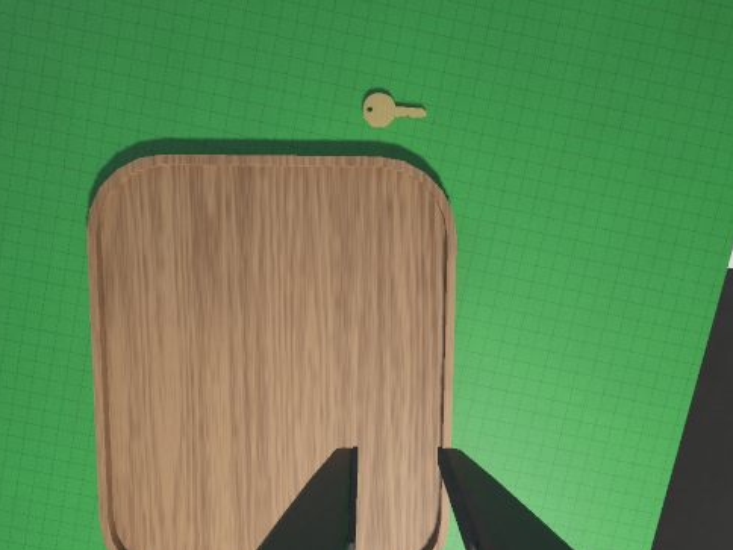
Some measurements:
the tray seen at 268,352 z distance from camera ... 13.4 inches
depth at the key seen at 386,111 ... 12.8 inches
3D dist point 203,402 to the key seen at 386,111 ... 9.7 inches
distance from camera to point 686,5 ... 12.7 inches
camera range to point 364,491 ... 13.7 inches
